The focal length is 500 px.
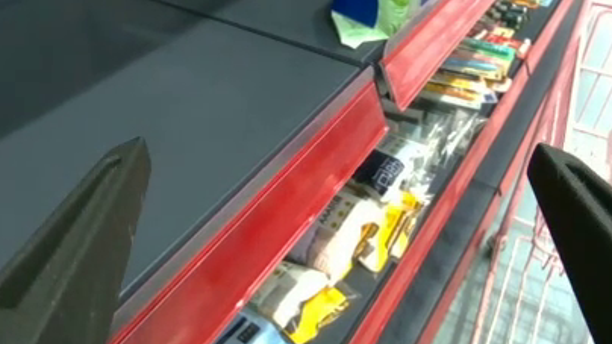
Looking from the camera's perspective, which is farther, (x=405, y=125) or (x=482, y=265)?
(x=482, y=265)

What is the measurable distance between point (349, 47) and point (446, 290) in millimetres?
924

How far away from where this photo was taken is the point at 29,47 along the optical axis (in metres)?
0.371

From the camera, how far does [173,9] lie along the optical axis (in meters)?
0.413

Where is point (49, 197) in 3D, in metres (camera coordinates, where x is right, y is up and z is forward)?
(-0.133, -0.014, 0.257)

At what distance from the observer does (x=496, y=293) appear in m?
1.262

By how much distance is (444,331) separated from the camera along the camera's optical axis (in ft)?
3.892

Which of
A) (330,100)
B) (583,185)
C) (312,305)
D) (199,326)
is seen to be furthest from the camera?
(312,305)

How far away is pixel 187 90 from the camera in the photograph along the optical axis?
0.326 meters

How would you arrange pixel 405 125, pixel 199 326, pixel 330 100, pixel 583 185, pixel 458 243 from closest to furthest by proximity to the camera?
pixel 583 185 < pixel 199 326 < pixel 330 100 < pixel 405 125 < pixel 458 243

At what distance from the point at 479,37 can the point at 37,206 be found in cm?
111.6

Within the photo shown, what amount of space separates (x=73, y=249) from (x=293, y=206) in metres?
0.195

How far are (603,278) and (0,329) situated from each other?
0.351 feet

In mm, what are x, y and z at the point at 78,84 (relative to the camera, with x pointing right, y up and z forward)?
(-153, 59, 334)

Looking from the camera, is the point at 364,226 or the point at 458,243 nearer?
the point at 364,226

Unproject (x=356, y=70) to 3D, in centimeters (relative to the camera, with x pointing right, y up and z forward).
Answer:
(3.5, 6.9, 34.2)

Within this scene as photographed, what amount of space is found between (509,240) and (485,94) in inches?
21.04

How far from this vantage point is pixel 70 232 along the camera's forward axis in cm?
9.5

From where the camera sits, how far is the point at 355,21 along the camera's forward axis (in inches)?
14.55

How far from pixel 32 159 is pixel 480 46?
1.065 metres

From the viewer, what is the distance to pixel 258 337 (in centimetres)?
60.6

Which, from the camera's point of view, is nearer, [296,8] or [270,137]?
[270,137]

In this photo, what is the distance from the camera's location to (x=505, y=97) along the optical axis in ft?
3.412
